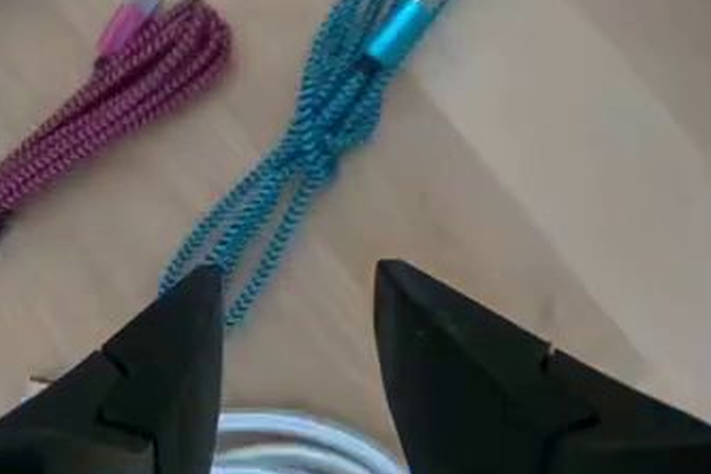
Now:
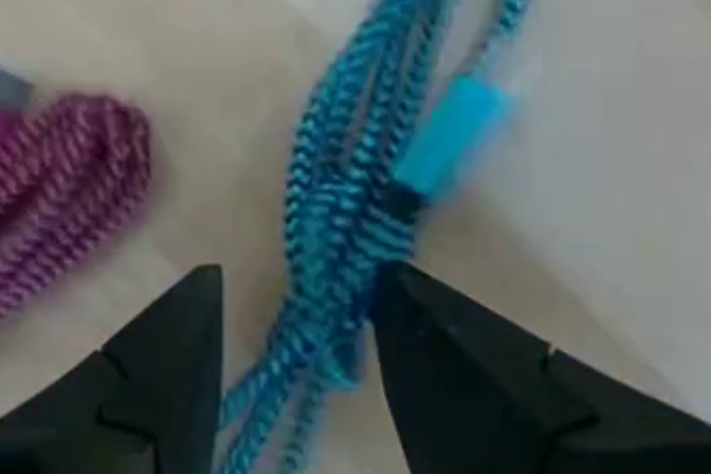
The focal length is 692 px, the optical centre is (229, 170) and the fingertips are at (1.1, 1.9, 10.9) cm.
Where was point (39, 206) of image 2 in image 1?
[154, 70]
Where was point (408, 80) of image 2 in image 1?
[386, 14]
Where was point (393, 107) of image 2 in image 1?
[372, 28]
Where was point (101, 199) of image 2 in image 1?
[194, 68]
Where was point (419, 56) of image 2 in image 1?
out of view
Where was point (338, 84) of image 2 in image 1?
[343, 9]
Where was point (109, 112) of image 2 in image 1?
[209, 17]
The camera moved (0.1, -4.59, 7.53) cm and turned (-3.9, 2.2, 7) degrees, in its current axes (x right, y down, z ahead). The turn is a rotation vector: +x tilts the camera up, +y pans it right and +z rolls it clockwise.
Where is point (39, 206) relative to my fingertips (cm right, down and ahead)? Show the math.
In image 1: (154, 70)
Lens distortion: small
Without the rotation = (154, 70) rotated by (3.9, -2.2, -7) degrees = (111, 33)
Parallax in y = 33 - 206 = -173 px
Pixels from centre = 33 - 170 = -137 px
Depth = (focal length × move down - pixels from centre × move ahead) / parallax = (692 × (-4.59) - (-137) × 7.53) / (-173) = (-3176.28 - (-1031.61)) / (-173) = -2144.67 / (-173) = 12.4 cm
Right of the camera = (x - centre x) × depth / focal length = (39 - 229) × 12.4 / 692 = -3.4 cm
Down from the camera = (y - centre y) × depth / focal length = (206 - 170) × 12.4 / 692 = 0.6 cm
Offset = (right, down, depth) - fingertips = (-3.4, 0.6, 12.4) - (1.1, 1.9, 10.9) = (-4.5, -1.3, 1.5) cm
Would the fingertips close on that exact spot? no
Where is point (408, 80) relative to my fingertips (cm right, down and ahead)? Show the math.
In image 1: (386, 14)
Lens distortion: small
Without the rotation = (386, 14) rotated by (3.9, -2.2, -7) degrees = (338, -52)
Parallax in y = -52 - 80 = -132 px
Pixels from centre = -52 - 170 = -222 px
Depth = (focal length × move down - pixels from centre × move ahead) / parallax = (692 × (-4.59) - (-222) × 7.53) / (-132) = (-3176.28 - (-1671.66)) / (-132) = -1504.62 / (-132) = 11.4 cm
Right of the camera = (x - centre x) × depth / focal length = (408 - 229) × 11.4 / 692 = 2.9 cm
Down from the camera = (y - centre y) × depth / focal length = (80 - 170) × 11.4 / 692 = -1.5 cm
Offset = (right, down, depth) - fingertips = (2.9, -1.5, 11.4) - (1.1, 1.9, 10.9) = (1.8, -3.4, 0.5) cm
Would the fingertips close on that exact spot? no
